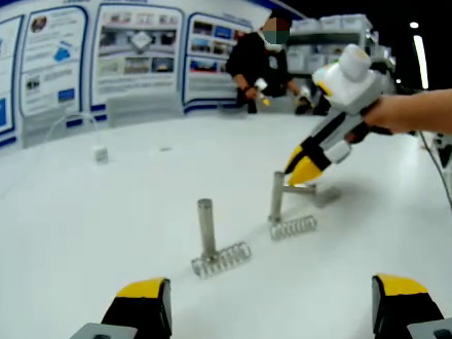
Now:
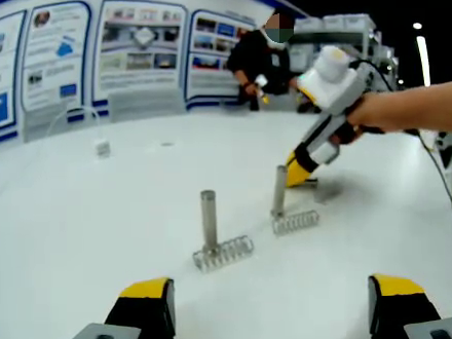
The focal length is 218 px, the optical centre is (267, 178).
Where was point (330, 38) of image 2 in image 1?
[327, 39]
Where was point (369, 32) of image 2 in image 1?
[366, 32]
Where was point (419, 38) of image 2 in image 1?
[416, 37]
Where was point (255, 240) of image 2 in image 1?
[252, 247]
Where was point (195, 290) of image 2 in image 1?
[194, 295]
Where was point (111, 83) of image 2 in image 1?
[109, 88]
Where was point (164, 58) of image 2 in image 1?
[162, 61]
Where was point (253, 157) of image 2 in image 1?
[251, 161]
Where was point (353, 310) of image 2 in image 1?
[352, 315]
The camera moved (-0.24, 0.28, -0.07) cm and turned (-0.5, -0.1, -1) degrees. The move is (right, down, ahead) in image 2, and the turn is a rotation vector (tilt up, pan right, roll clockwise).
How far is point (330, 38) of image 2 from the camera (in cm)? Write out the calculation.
Match in image 1: (327, 39)
Lens distortion: too large to triangulate
Estimated depth: about 227.2 cm
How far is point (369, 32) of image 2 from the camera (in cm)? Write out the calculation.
Match in image 1: (366, 32)
Lens distortion: too large to triangulate
Estimated depth: about 179.6 cm
